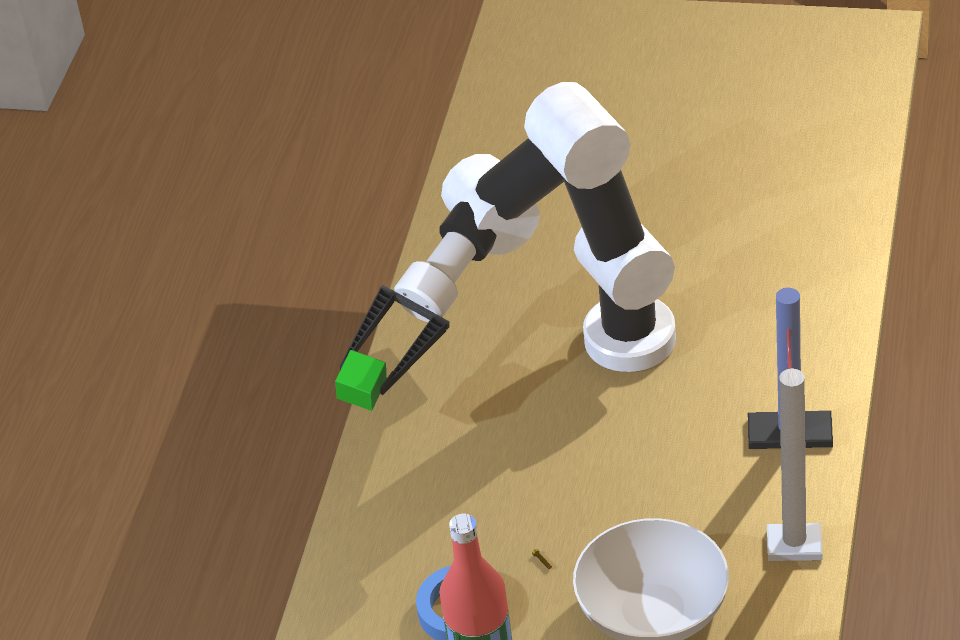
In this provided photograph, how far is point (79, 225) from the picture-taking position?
4.772m

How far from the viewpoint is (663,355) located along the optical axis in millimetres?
3492

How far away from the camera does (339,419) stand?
14.272 feet

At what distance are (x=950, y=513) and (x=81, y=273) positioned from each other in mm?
1617

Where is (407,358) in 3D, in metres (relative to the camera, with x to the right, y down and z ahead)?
(-0.093, 0.049, 3.344)

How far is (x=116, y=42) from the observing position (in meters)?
5.164

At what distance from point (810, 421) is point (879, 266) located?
325mm

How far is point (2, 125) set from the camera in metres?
5.006

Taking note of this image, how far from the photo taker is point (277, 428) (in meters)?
4.349

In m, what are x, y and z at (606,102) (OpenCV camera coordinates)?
(0.190, -0.326, 3.908)

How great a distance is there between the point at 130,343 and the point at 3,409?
0.249 meters

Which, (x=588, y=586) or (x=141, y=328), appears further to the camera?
(x=141, y=328)

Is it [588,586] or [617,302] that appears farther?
[617,302]

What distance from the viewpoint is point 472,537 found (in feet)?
9.581

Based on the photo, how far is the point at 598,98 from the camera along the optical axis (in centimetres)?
391.7

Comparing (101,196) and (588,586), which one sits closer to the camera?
(588,586)

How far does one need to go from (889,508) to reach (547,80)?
0.864 meters
